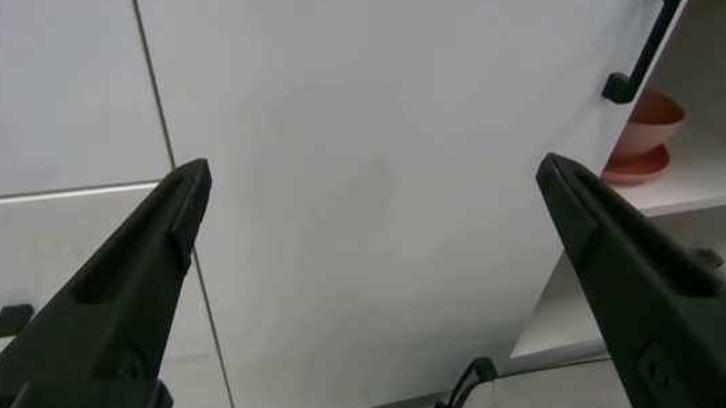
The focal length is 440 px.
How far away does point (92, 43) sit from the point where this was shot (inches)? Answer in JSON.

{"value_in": 9.6}

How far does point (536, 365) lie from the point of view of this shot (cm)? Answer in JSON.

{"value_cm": 80.6}

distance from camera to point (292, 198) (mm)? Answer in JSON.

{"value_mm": 345}

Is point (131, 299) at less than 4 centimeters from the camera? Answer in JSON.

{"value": false}

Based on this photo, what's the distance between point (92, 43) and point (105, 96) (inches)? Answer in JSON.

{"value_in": 1.3}

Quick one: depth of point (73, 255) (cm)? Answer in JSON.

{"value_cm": 32.7}

